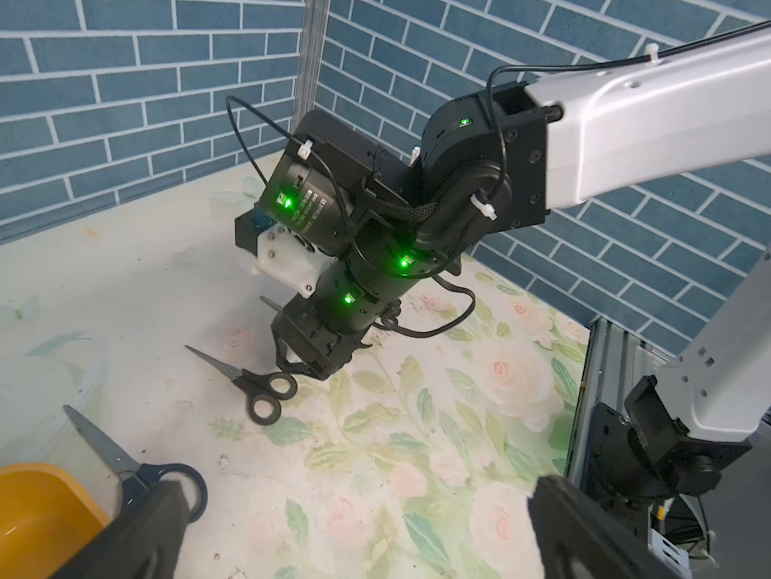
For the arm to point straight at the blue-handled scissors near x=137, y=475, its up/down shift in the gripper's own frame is 0.208 metres down.
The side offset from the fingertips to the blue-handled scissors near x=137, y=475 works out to 0.195 metres to the left.
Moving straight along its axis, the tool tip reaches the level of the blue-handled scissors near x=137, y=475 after 0.151 metres.
